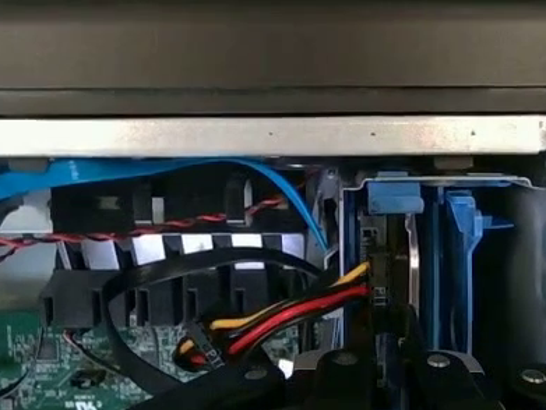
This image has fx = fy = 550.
Can you estimate how far the point located at x=411, y=262 is from the point at x=37, y=123? (in cm)

11.7

How far off is the point at x=386, y=85 from the point at x=338, y=21? (in cm)

2.2

depth of the point located at x=411, y=262
(in cm)

17.2

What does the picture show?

It shows the inside of an electronic device, probably a computer, with bundled wires, a green circuit board, blue plastic parts and a pale metal strip across the top.

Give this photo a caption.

Coloured cables run through the inside of a computer case.

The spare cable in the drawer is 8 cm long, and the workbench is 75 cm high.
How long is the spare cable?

The spare cable is 8 cm long.

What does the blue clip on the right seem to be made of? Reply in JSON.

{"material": "plastic"}

